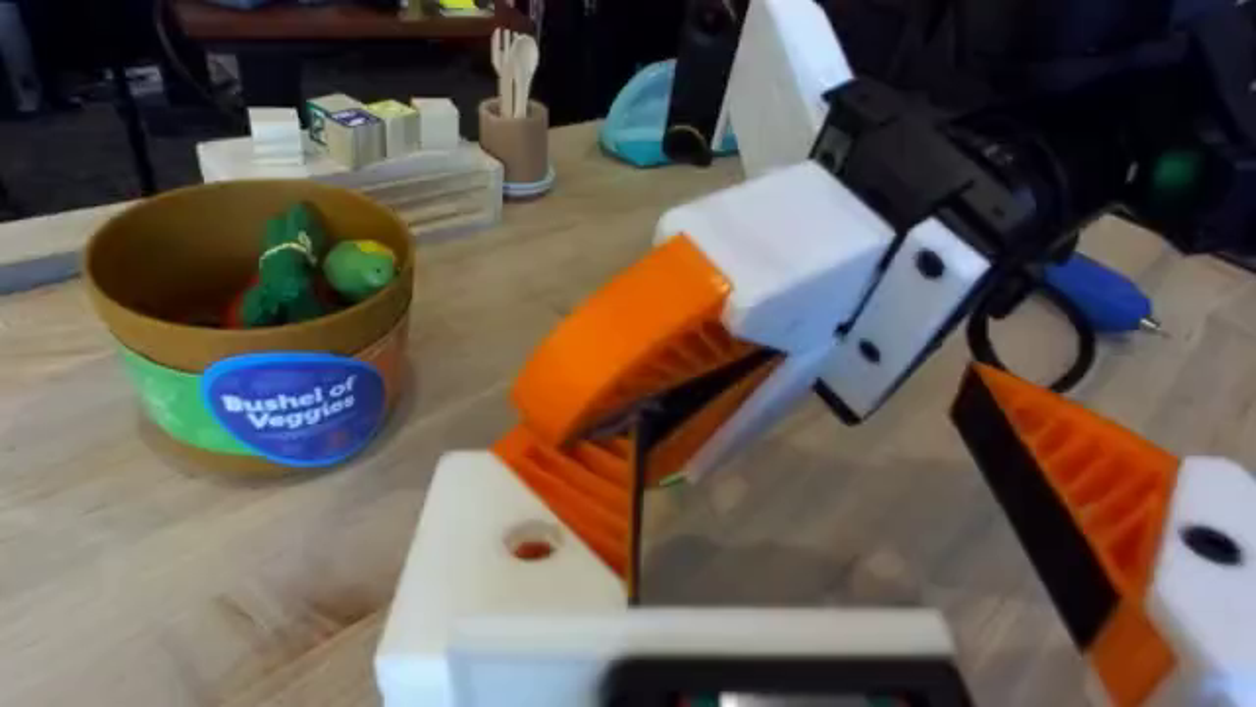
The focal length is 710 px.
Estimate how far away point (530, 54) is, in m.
0.62
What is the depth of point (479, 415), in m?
0.40
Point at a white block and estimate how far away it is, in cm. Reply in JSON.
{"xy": [438, 110], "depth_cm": 54.7}
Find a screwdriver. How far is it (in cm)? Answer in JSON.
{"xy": [1113, 305], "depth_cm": 58.0}
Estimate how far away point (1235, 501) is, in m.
0.12
